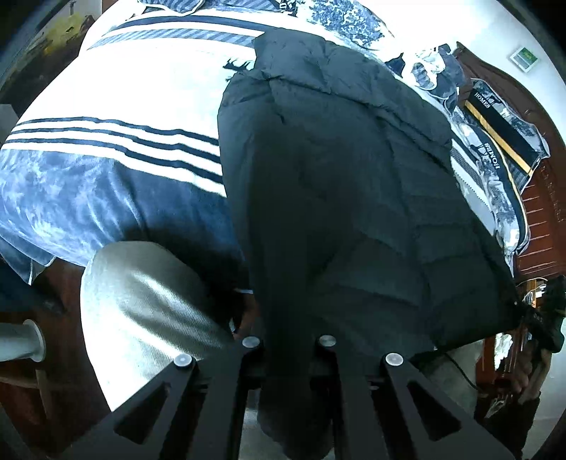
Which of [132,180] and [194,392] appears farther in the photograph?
[132,180]

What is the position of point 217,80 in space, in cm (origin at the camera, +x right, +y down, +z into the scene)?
(-12.1, -30.4, 30.7)

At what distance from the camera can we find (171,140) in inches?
9.92

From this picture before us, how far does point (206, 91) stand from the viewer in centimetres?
29.3

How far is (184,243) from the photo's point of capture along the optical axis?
22.9 cm

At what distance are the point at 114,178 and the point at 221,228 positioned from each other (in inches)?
6.68

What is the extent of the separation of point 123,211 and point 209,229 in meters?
0.12

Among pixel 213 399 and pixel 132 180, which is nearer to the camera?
pixel 213 399

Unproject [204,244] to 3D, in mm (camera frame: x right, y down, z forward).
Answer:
(-88, 1, 233)

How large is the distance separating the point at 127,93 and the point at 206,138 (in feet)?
0.72

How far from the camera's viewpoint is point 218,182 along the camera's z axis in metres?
0.25

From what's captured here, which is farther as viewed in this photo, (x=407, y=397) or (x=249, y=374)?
(x=249, y=374)

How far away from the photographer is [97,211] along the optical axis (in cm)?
19.7

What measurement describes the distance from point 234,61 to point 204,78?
10.0 cm

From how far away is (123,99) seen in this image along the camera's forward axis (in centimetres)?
24.1

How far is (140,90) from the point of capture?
0.26 metres

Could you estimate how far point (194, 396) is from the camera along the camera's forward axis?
0.180ft
